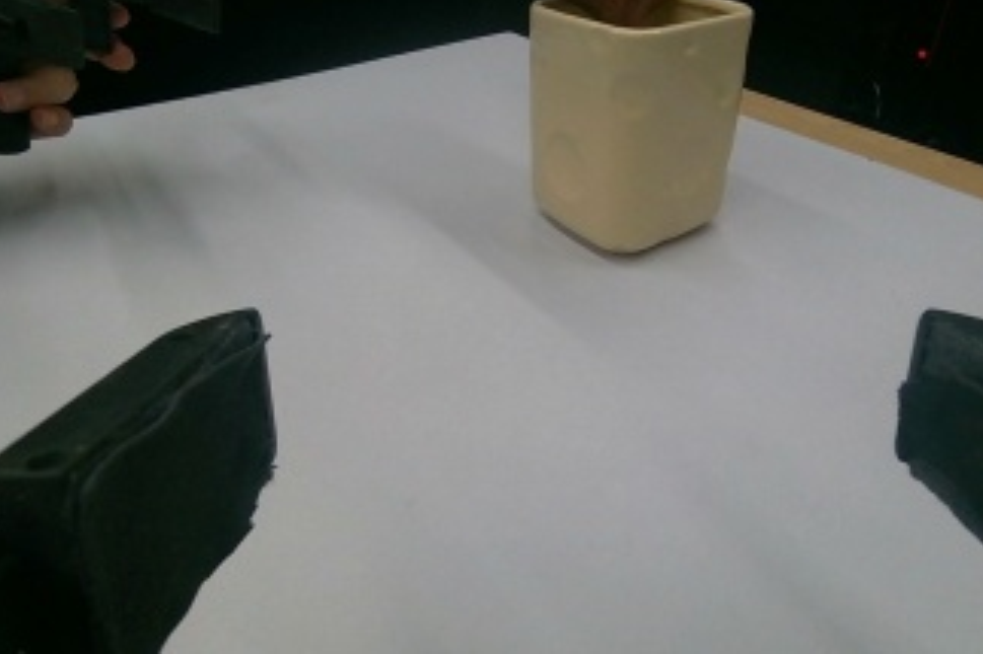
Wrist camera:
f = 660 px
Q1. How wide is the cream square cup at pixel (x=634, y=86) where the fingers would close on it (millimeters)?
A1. It's about 95 mm across.

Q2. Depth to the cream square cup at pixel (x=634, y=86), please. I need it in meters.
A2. Somewhere near 0.274 m.

